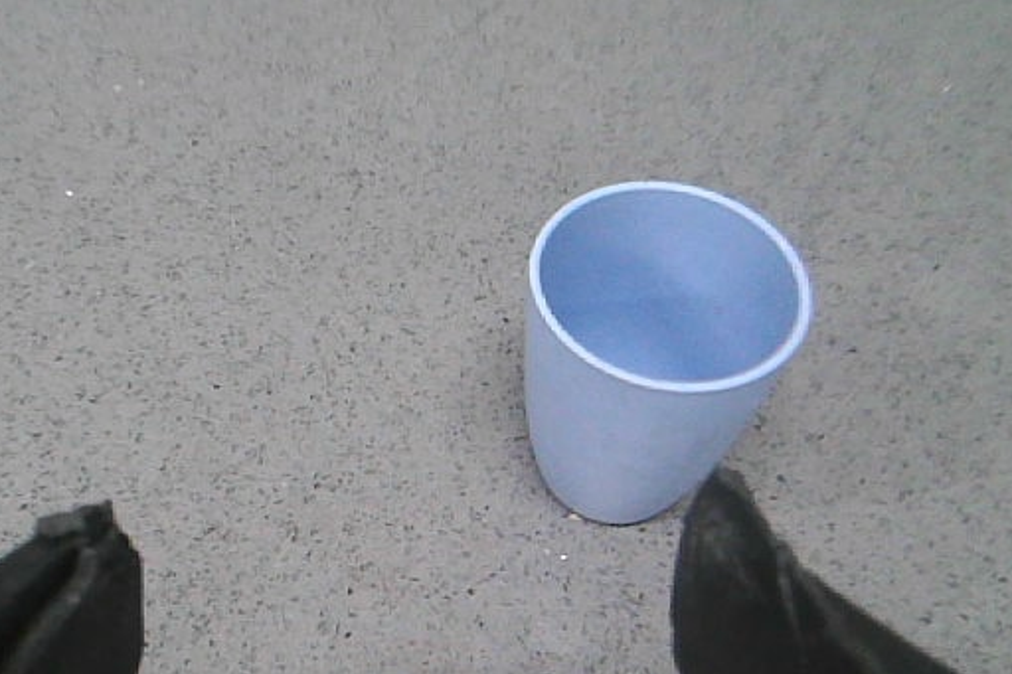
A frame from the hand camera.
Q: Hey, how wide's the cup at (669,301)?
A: ~7.3 centimeters
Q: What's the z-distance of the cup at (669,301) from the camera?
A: ~33.1 centimeters
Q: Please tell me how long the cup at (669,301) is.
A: ~10.7 centimeters
